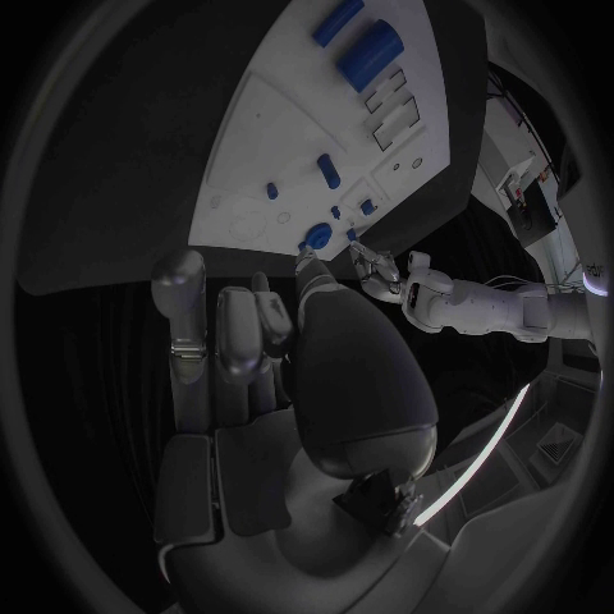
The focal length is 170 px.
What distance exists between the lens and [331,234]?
0.357m

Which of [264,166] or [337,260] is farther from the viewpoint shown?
[337,260]

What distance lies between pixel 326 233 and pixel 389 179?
15.3 cm

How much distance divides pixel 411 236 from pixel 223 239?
25.13 inches

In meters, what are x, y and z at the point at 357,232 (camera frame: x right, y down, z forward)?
(0.140, -0.151, 0.412)

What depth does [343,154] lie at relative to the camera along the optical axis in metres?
0.187

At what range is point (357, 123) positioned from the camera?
16.1 centimetres

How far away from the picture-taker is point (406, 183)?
28.2 cm

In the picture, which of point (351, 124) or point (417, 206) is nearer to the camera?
point (351, 124)

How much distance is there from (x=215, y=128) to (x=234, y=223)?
0.126 meters

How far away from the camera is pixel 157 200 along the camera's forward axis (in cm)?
15.4

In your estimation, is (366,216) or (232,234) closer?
(232,234)

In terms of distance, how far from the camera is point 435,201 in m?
0.384

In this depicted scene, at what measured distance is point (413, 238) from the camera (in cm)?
59.5

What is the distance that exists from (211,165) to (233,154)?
26 millimetres

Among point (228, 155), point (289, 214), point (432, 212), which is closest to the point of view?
point (228, 155)

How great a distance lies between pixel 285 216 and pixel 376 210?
0.211m

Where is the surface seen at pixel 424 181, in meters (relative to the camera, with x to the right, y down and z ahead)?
(0.269, -0.222, 0.286)

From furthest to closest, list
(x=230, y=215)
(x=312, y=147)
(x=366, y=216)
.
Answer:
(x=366, y=216), (x=230, y=215), (x=312, y=147)

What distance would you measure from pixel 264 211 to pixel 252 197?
49 millimetres

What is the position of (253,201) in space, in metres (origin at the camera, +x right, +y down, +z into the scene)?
(-0.069, -0.120, 0.224)

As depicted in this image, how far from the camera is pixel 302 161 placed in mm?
181

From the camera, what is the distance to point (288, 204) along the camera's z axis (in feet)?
0.779
